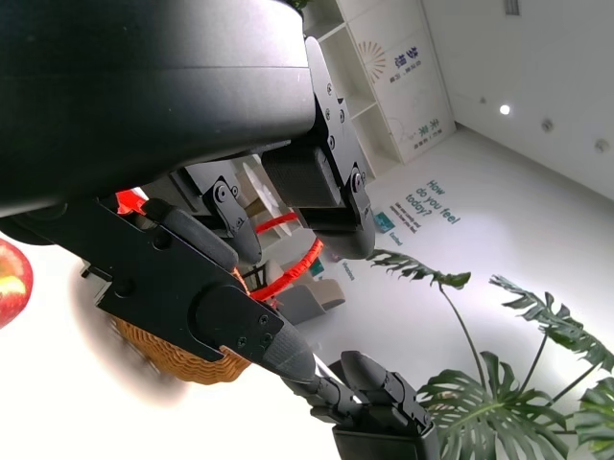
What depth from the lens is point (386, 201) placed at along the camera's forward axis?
157.15 inches

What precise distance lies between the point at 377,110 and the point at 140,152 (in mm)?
4108

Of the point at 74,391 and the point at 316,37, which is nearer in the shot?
the point at 74,391

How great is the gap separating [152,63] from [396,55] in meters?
4.013

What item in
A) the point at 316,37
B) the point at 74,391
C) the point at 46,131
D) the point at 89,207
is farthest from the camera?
the point at 316,37

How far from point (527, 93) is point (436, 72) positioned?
1119mm

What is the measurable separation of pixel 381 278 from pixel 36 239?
11.172ft

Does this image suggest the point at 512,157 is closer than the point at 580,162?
No

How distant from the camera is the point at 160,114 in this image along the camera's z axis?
61 mm

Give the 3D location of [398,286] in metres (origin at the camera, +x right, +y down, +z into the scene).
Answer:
(0.742, 0.482, 3.262)

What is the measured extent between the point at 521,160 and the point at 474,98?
0.729 meters

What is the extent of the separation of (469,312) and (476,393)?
1.320 meters

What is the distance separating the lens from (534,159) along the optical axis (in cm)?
333.0

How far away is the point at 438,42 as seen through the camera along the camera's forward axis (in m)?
3.540

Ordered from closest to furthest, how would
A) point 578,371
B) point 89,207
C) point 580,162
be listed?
point 89,207, point 578,371, point 580,162

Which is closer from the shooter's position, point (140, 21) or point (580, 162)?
point (140, 21)

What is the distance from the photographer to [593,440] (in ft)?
4.331

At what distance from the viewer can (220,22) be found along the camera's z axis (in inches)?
2.70

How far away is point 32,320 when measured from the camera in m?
0.292

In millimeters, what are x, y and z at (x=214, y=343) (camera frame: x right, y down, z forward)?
(-25, 30, 99)

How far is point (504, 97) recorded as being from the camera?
3176mm

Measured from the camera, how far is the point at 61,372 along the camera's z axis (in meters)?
0.288

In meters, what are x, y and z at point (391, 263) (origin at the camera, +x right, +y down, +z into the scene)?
(0.470, 0.195, 2.243)
